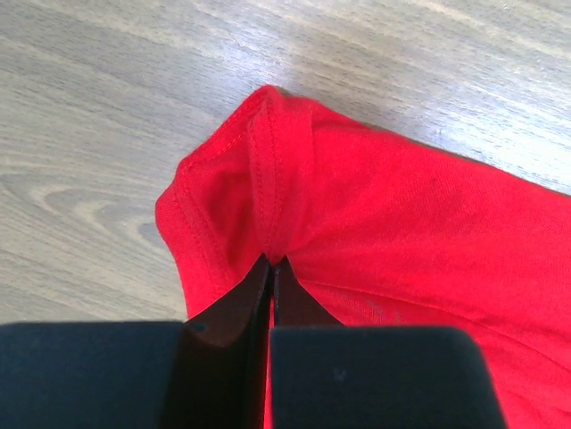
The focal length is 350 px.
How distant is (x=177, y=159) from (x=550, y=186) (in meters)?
0.152

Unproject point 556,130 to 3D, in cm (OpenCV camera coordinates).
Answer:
(10.2, -3.3, 13.1)

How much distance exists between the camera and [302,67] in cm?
13.1

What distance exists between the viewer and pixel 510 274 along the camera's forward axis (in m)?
0.152

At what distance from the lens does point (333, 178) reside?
14.2cm

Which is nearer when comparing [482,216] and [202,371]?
[202,371]

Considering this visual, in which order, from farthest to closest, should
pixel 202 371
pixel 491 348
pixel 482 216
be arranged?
1. pixel 491 348
2. pixel 482 216
3. pixel 202 371

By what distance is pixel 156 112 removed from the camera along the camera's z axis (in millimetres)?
141

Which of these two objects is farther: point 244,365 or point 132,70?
point 132,70

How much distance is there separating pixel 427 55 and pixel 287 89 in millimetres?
52

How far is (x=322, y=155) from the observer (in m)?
0.139

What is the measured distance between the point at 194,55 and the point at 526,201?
143 millimetres

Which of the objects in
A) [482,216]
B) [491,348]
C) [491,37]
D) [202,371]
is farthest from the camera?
[491,348]

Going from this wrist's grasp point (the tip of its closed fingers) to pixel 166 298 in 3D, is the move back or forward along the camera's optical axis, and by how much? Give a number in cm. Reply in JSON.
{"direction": "forward", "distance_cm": 2.4}

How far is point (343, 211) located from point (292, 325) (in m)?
0.077

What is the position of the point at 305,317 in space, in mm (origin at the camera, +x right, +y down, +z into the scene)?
(4, 23, 82)

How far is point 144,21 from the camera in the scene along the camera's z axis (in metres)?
0.129

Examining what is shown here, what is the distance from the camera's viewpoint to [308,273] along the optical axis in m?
0.158

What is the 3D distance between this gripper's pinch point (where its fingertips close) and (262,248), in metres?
0.008

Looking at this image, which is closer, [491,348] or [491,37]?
[491,37]

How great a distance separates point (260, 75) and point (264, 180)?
40 millimetres

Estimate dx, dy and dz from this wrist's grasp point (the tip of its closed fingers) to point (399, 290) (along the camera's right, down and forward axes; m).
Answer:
(0.057, 0.014, 0.011)

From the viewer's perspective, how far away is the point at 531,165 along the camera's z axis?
0.136m

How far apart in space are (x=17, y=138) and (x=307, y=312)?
15.0 centimetres

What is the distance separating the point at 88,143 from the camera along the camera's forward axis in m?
0.148

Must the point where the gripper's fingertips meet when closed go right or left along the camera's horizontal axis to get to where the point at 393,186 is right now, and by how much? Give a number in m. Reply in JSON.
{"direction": "right", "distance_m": 0.049}

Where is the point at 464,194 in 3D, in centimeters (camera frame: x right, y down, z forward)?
(7.1, -1.0, 14.0)
